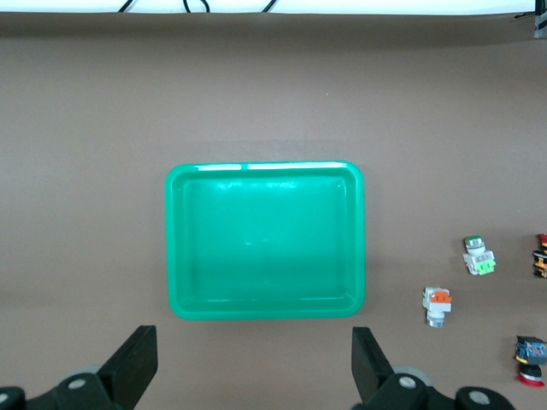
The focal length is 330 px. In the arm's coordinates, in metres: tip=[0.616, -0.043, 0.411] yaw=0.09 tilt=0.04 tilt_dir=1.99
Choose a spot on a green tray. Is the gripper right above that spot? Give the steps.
Green tray: pixel (267, 237)
Spot straight below the gripper: (273, 231)
Error right in the picture ≈ -0.012 m
Error up in the picture ≈ -0.009 m
Picture right, in the arm's axes = (cos(yaw), sin(yaw)) = (cos(0.09), sin(0.09)) = (0.996, 0.090)
Picture up, in the arm's axes = (-sin(yaw), cos(yaw)) = (-0.090, 0.996)
Move = error right × picture right + error up × picture up = -0.012 × (0.996, 0.090) + (-0.009) × (-0.090, 0.996) = (-0.011, -0.010) m
Goal = tip + move = (0.616, -0.043) + (-0.011, -0.010) = (0.605, -0.053) m
Length of the move = √((-0.011)² + (-0.010)²) = 0.015 m
Lined up (within 0.02 m)? 0.015 < 0.02, so yes
